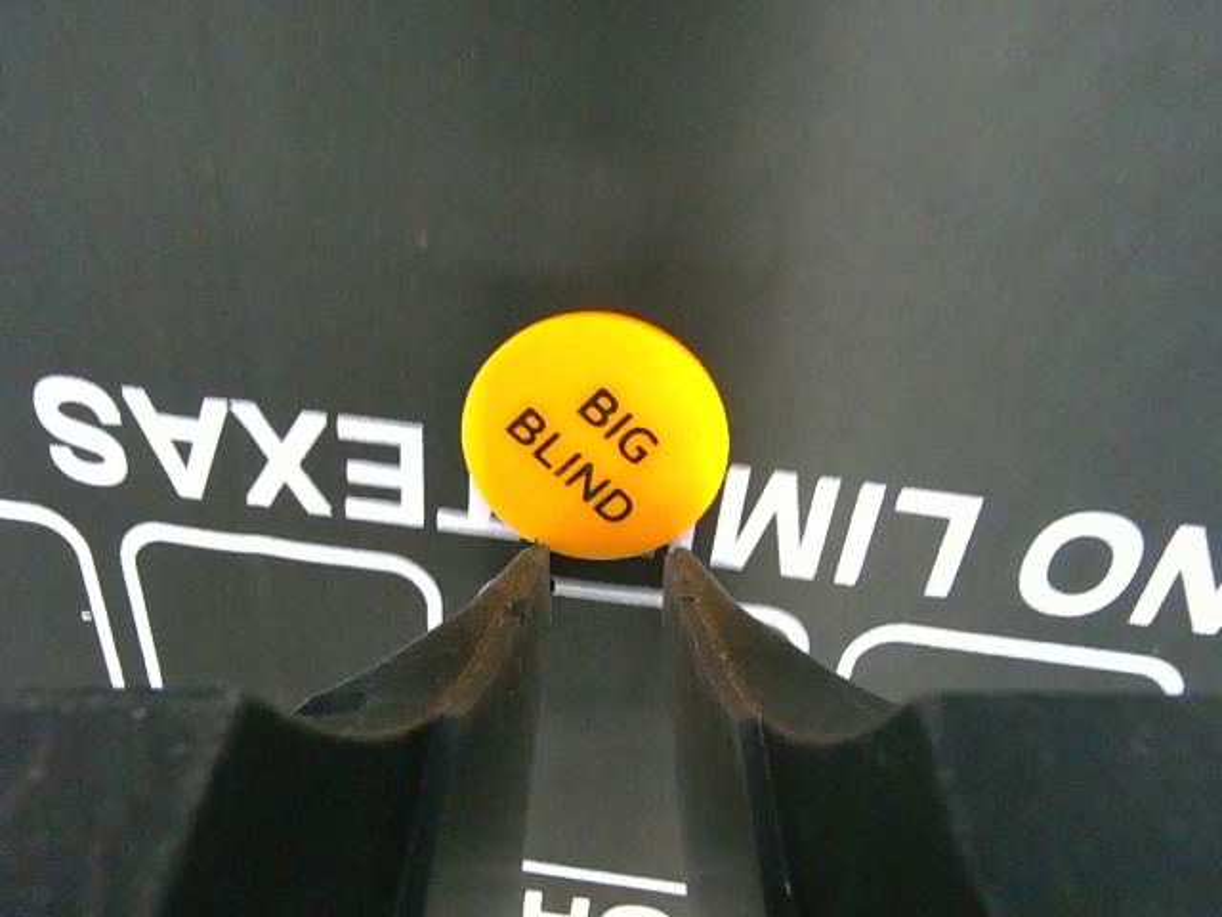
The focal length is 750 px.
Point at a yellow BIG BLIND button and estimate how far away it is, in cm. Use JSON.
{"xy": [596, 430], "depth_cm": 12.4}
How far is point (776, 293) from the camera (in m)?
0.13
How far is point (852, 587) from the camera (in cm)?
15.0
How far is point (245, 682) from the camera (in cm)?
17.7
